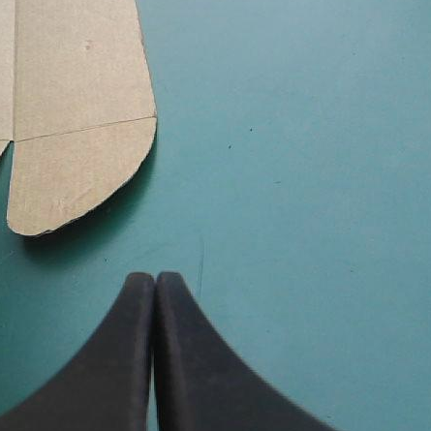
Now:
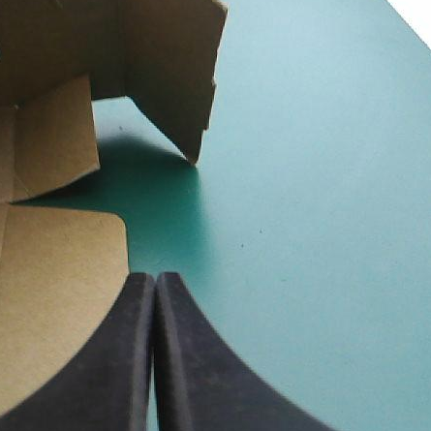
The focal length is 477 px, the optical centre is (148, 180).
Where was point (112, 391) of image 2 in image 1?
on the gripper
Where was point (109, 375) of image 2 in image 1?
on the gripper
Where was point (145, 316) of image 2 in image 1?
on the gripper
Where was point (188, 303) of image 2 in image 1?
on the gripper
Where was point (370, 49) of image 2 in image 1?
out of view
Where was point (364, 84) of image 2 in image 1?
out of view
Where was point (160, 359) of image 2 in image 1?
on the gripper
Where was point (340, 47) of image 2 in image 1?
out of view
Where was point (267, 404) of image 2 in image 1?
on the gripper
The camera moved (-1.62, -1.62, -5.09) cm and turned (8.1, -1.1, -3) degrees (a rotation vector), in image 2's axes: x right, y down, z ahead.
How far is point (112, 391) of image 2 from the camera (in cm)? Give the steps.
Same point in image 1: it moves with the camera, so can't triangulate
Estimated depth ≈ 7.0 cm
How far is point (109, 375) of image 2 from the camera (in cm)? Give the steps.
Same point in image 1: it moves with the camera, so can't triangulate
Estimated depth ≈ 7.4 cm
